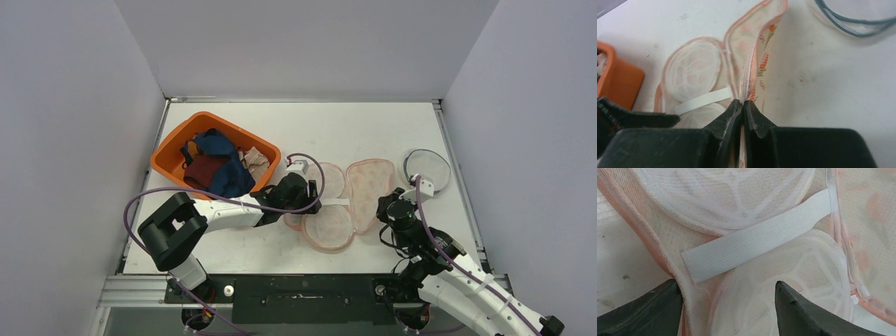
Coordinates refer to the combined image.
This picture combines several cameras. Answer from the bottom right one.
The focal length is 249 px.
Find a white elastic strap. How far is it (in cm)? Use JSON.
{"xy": [757, 239], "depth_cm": 18.1}
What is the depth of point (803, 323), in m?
0.084
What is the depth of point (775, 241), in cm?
18.8
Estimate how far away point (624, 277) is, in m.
0.166
